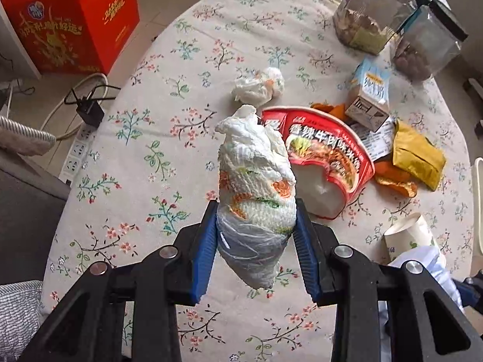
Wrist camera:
Someone directly behind the camera, looking where it looks, wants to face the yellow packet seen at (415, 155). Should they turn left or right?
=> Right
From the middle of the image, which direction, right or left, should a sideways sweep go so that it reaches the border having never met the yellow packet seen at (415, 155)?
=> Left
